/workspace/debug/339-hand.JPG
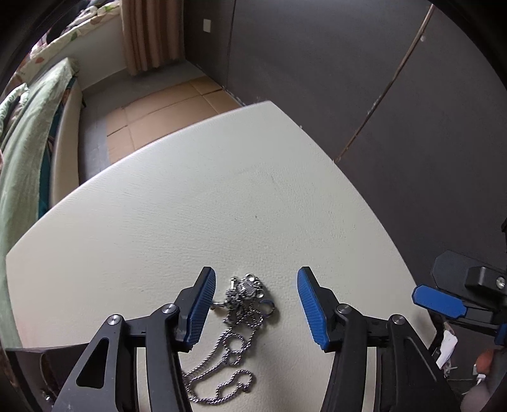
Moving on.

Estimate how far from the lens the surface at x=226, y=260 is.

14.0 centimeters

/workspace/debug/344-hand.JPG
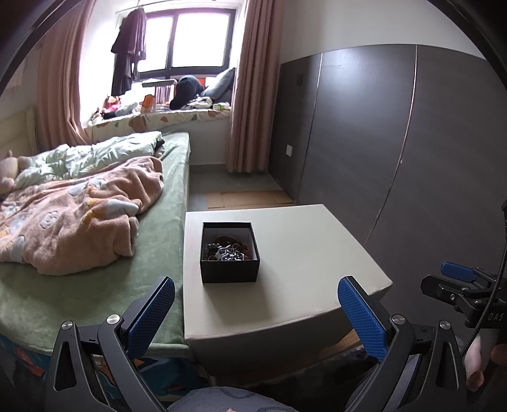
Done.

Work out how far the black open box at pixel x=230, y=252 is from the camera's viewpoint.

37.5 centimeters

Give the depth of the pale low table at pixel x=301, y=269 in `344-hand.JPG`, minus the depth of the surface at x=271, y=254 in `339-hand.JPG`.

24.9 centimeters

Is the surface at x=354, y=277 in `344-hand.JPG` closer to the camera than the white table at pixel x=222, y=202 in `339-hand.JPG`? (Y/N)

N

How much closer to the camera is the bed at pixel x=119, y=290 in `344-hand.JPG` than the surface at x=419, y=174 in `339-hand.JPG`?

6.0 centimeters

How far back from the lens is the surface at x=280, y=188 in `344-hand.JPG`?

175.8 centimeters

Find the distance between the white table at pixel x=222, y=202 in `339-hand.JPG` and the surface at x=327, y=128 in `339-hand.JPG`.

53.9 centimeters

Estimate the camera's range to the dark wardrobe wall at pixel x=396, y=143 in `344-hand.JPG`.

60.1 centimeters

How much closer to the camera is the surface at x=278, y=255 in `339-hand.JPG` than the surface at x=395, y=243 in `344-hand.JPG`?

52.2 centimeters

